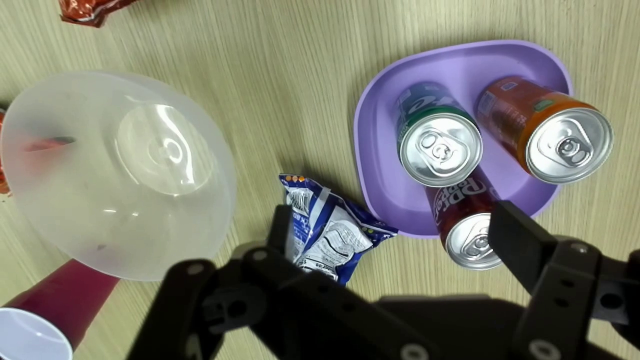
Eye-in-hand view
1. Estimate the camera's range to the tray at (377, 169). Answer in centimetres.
37.9 cm
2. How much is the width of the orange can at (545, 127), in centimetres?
6.1 cm
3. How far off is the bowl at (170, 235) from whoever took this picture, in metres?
0.395 m
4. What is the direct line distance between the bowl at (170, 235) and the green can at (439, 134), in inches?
11.7 in
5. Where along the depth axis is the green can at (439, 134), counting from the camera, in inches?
10.0 in
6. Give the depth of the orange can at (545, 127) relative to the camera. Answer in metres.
0.242 m
